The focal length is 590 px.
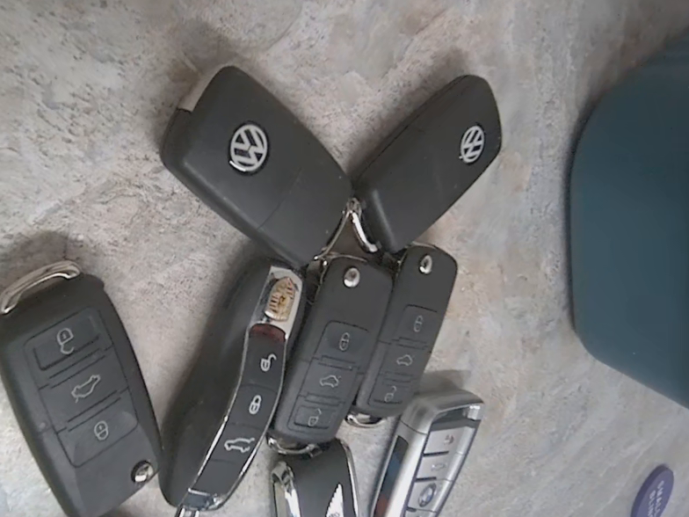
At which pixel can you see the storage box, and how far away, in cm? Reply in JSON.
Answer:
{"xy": [680, 225], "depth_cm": 25.6}

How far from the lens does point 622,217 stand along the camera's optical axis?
0.902 ft

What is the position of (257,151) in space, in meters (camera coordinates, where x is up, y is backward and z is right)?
(0.027, -0.159, -0.025)

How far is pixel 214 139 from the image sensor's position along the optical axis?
150 mm

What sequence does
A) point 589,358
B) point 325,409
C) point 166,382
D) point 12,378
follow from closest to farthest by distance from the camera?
point 12,378 → point 166,382 → point 325,409 → point 589,358

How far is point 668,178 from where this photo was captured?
10.12 inches

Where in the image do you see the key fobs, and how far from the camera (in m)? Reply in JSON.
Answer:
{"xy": [331, 353], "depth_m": 0.201}

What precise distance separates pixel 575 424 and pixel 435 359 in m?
0.146

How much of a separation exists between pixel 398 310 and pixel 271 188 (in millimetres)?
74

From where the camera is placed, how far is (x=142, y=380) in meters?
0.159

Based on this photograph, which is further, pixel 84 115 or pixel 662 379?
pixel 662 379

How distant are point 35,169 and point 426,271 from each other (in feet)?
0.452

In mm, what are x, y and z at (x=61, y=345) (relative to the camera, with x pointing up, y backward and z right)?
(-21, -138, -72)

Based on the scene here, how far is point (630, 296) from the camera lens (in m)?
0.290

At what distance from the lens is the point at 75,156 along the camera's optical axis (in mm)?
141

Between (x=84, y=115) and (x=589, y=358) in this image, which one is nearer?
(x=84, y=115)

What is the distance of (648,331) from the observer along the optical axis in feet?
0.960

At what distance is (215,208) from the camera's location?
0.543 ft

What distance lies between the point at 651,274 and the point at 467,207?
0.082 metres
